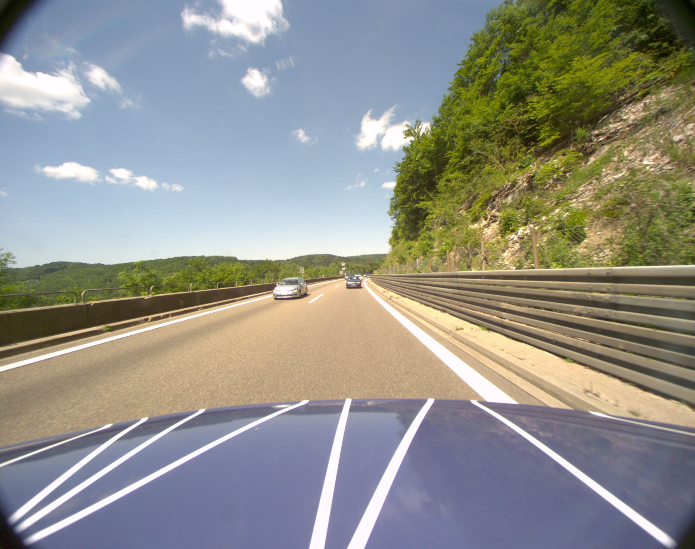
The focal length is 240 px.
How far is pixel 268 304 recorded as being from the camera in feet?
47.6

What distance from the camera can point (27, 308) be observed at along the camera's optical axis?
941 cm

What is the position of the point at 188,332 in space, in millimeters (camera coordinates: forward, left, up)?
(7711, 5067, -1752)

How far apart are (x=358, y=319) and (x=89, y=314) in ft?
27.3

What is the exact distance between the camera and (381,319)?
8692 millimetres

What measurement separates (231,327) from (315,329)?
9.88 feet

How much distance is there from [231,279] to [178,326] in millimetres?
17527

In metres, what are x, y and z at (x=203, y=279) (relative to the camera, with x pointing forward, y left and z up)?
(24.80, 14.74, -0.29)

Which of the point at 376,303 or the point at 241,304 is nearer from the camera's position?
the point at 376,303

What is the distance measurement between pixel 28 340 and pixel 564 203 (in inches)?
646

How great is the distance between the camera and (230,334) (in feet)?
23.6

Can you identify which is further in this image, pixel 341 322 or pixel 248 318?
pixel 248 318

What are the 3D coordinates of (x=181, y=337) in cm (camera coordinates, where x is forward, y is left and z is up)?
(707, 484, -174)

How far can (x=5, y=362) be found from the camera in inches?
199

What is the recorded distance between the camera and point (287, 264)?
47.8m

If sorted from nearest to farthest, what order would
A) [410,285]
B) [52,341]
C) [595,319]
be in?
[595,319] → [52,341] → [410,285]

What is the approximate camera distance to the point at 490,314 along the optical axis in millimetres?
5463

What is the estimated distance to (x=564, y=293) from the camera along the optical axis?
11.5ft

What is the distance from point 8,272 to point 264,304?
960 centimetres

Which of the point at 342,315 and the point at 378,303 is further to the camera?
the point at 378,303

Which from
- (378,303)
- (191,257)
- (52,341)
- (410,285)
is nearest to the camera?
(52,341)

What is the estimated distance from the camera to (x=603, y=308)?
2.97 m

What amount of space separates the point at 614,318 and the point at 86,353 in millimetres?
9791
